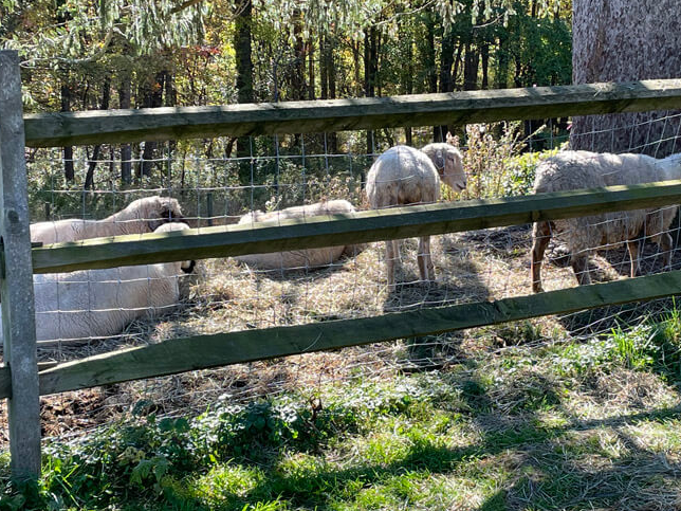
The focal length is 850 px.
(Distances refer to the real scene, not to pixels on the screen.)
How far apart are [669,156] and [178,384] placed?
165 inches

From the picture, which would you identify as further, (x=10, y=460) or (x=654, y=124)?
(x=654, y=124)

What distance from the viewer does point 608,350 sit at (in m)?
4.80

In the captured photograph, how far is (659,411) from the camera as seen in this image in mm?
4230

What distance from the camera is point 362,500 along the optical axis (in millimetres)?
3428

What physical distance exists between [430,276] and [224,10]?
15604 millimetres

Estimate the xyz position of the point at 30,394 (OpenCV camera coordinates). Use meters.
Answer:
(-1.29, 0.58, 3.59)

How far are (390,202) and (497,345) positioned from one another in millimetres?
2521

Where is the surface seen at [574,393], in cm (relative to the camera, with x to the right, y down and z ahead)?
(125, 73, 449)

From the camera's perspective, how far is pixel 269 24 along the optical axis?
900 inches

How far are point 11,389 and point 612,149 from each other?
17.6ft

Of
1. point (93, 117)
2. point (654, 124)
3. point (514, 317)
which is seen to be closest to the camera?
point (93, 117)

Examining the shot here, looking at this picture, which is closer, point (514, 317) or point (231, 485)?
point (231, 485)

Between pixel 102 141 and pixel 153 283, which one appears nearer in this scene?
pixel 102 141

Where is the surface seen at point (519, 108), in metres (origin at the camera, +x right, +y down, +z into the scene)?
(0.92, -0.75, 4.36)

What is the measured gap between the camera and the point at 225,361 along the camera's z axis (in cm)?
389

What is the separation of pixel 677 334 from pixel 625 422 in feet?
3.21

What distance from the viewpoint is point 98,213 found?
14.8 m

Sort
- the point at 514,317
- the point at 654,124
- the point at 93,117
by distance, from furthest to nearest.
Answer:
the point at 654,124 > the point at 514,317 > the point at 93,117

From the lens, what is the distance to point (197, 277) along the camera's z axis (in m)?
7.85

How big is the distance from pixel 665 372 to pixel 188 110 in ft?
9.54

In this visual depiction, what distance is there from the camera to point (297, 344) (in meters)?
4.02

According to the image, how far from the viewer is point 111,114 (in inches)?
142
